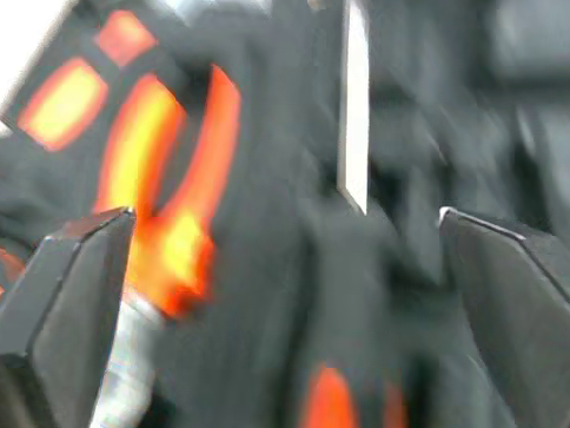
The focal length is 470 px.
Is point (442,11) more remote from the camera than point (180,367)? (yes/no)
yes
